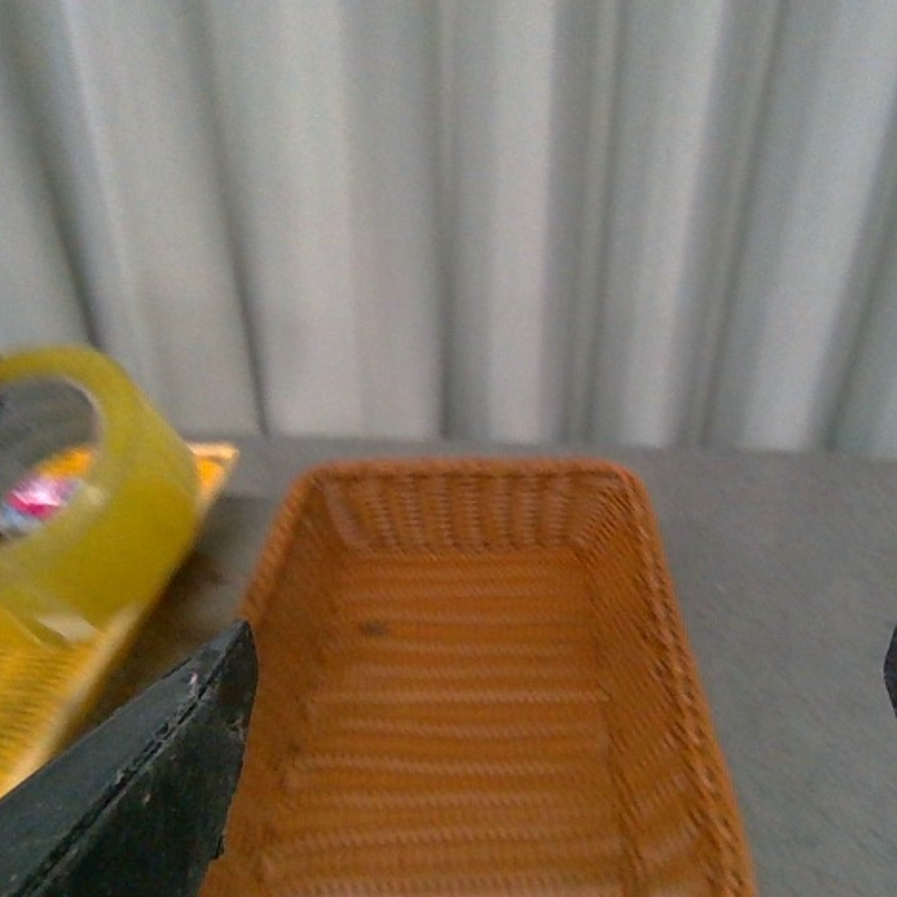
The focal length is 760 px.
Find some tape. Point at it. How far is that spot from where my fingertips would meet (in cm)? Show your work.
Where the fingertips would meet: pixel (554, 639), depth: about 10.0 cm
Tape: pixel (104, 553), depth: about 27.8 cm
Ahead = object depth - fingertip depth = 27.8 - 10.0 = 17.8 cm
Right of the fingertips: about -15.1 cm
Down from the fingertips: about 0.9 cm
Straight-line distance = sqrt(ahead^2 + right^2 + down^2) = sqrt(17.8^2 + (-15.1)^2 + 0.9^2) = 23.4 cm
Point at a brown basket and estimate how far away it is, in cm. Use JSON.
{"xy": [482, 741], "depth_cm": 40.5}
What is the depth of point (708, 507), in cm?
62.8
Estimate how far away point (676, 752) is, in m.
0.35
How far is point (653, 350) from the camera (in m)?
0.68
